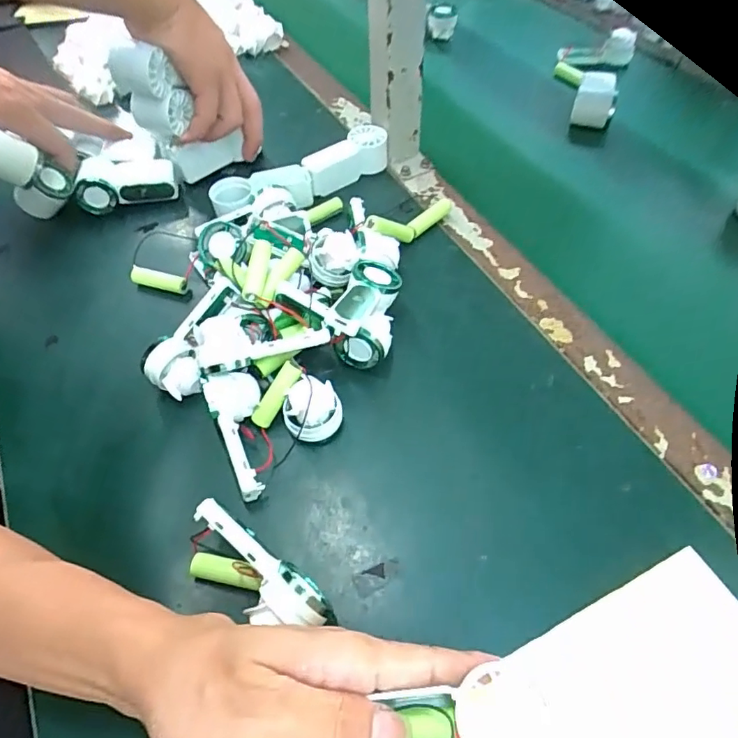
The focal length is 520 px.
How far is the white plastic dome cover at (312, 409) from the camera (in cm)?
36.9
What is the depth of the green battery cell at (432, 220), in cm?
48.8
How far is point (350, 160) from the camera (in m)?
0.52
